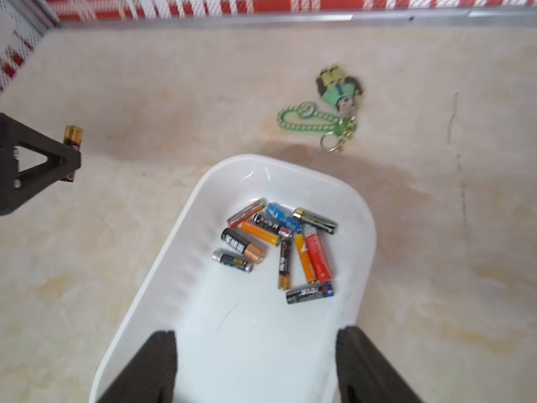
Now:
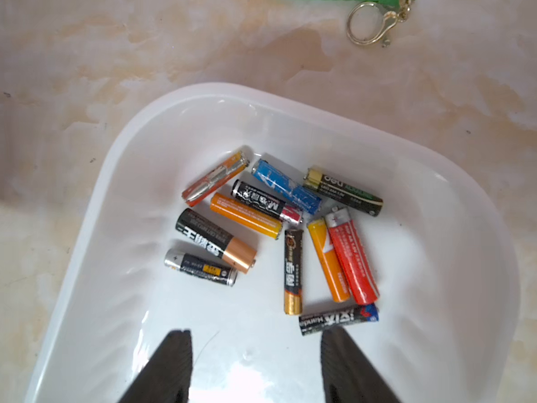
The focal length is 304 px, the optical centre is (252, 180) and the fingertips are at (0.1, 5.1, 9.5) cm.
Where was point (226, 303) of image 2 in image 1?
[245, 282]
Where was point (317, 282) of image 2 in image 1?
[298, 271]
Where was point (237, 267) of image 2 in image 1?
[252, 260]
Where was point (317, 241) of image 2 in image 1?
[298, 245]
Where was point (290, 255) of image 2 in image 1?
[283, 253]
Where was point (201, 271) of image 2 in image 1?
[232, 261]
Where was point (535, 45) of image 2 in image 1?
[420, 151]
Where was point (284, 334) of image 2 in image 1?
[278, 303]
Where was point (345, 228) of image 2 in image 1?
[313, 237]
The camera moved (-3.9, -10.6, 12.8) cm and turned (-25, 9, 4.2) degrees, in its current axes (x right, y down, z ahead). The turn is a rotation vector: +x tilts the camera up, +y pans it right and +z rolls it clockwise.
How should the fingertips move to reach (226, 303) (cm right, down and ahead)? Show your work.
In image 1: (245, 282)
Lens distortion: small
With the camera's turn undone = (245, 282) rotated by (25, -9, -4.2) degrees = (200, 148)
Disparity in y = 148 − 303 = -155 px
Pixels from centre = 148 − 180 = -32 px
Depth = (focal length × move down − pixels from centre × move ahead) / disparity = (304 × (-10.6) − (-32) × 12.8) / (-155) = (-3222.4 − (-409.6)) / (-155) = -2812.8 / (-155) = 18.1 cm
Right of the camera ≈ -1.5 cm
Down from the camera ≈ 6.8 cm
Offset = (right, down, depth) − fingertips = (-1.5, 6.8, 18.1) − (0.1, 5.1, 9.5) = (-1.6, 1.7, 8.6) cm
Between the fingers? no
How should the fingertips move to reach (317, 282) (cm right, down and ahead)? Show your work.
In image 1: (298, 271)
Lens distortion: small
With the camera's turn undone = (298, 271) rotated by (25, -9, -4.2) degrees = (250, 133)
Disparity in y = 133 − 282 = -149 px
Pixels from centre = 133 − 180 = -47 px
Depth = (focal length × move down − pixels from centre × move ahead) / disparity = (304 × (-10.6) − (-47) × 12.8) / (-149) = (-3222.4 − (-601.6)) / (-149) = -2620.8 / (-149) = 17.6 cm
Right of the camera ≈ 3.8 cm
Down from the camera ≈ 5.5 cm
Offset = (right, down, depth) − fingertips = (3.8, 5.5, 17.6) − (0.1, 5.1, 9.5) = (3.7, 0.4, 8.1) cm
Between the fingers? no
